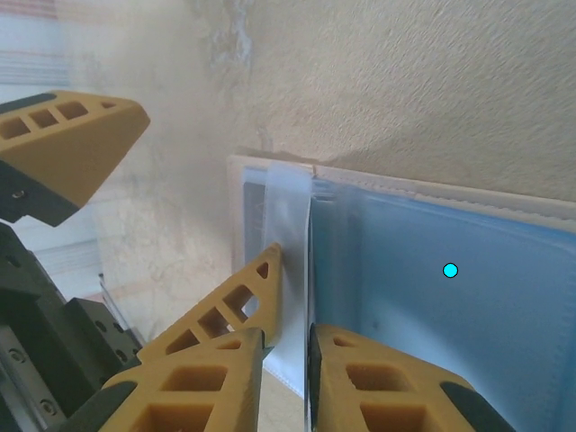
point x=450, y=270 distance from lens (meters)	0.09
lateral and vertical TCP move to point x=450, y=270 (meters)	right 0.04; up 0.02
